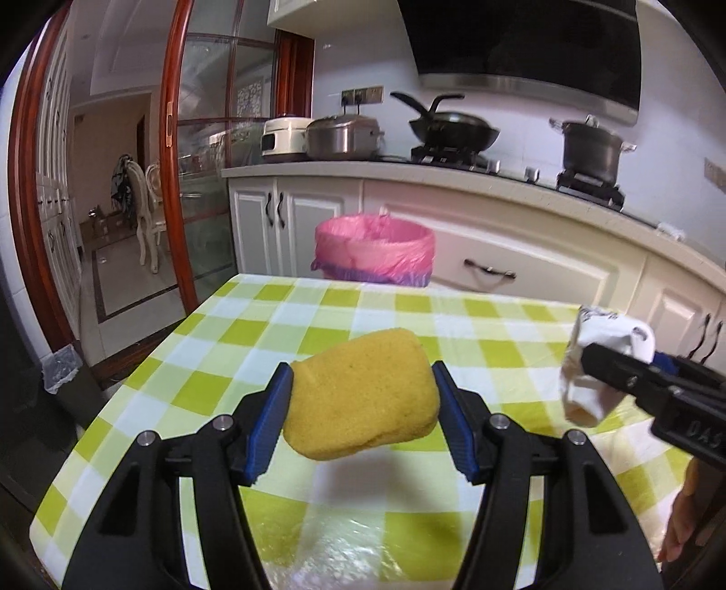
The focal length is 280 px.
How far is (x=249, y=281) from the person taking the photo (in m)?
0.487

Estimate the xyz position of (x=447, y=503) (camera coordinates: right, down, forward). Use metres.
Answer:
(0.065, 0.155, 0.163)

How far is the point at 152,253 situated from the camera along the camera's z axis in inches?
77.40

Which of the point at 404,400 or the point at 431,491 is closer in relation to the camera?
the point at 404,400

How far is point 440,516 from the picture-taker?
0.505 feet

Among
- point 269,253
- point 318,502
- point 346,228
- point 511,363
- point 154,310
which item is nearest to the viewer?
point 318,502

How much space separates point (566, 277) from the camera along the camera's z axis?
493 mm

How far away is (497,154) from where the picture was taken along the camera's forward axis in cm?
93.7

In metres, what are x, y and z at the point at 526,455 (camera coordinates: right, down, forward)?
(0.045, 0.043, 0.058)

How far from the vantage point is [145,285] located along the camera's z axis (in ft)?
5.890

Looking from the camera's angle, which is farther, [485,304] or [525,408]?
[485,304]

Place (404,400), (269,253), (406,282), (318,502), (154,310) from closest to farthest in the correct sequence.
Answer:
(404,400) < (318,502) < (406,282) < (269,253) < (154,310)

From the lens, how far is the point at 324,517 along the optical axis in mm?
155

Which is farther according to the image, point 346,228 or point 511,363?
point 346,228

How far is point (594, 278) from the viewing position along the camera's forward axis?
45.1 cm

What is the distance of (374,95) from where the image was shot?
1.119 meters

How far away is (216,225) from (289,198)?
66.9cm

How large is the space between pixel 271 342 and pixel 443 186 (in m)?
0.486

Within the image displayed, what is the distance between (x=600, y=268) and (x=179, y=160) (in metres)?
1.601

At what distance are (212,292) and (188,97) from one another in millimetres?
1070

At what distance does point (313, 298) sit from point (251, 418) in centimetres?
36.2

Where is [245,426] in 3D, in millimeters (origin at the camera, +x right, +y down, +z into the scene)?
(-36, 40, 76)

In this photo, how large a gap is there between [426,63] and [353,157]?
1.710ft
